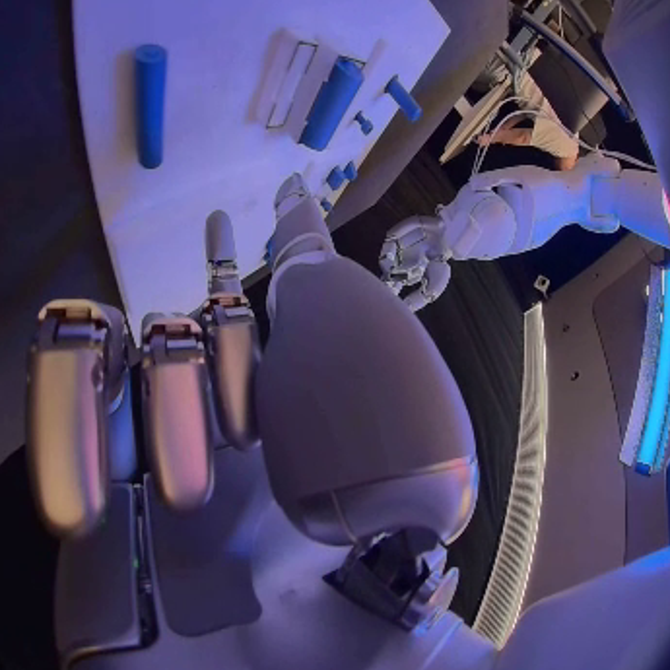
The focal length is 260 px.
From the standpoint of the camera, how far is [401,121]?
385 millimetres

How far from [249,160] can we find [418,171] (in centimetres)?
198.7

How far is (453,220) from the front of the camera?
370 mm

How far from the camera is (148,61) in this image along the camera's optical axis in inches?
2.27

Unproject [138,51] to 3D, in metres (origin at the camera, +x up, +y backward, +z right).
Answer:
(0.088, -0.056, -0.072)

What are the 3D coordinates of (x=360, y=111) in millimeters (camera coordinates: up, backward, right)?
(187, -238, 35)

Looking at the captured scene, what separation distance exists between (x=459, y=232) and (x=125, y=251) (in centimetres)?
40.8

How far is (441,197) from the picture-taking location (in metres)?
1.910

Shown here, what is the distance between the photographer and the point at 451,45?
0.281 m

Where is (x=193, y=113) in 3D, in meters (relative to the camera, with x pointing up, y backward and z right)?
(0.098, -0.107, -0.075)

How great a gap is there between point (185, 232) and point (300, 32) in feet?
0.507

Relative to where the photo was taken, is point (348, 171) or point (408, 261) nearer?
point (348, 171)

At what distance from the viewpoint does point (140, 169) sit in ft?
0.348

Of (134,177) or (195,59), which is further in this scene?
(134,177)

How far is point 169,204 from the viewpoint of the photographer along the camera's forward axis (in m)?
0.148

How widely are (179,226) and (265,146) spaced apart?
0.089m

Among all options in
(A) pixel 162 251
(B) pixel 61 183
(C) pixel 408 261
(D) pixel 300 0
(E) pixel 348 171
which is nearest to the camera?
(B) pixel 61 183

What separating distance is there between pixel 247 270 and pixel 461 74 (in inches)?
21.49

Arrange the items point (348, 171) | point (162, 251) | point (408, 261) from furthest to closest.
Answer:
point (408, 261) > point (348, 171) > point (162, 251)

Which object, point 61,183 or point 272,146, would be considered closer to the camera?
point 61,183

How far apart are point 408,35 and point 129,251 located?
30.7 centimetres

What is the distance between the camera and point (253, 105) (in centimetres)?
13.8

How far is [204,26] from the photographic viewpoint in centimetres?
7.2
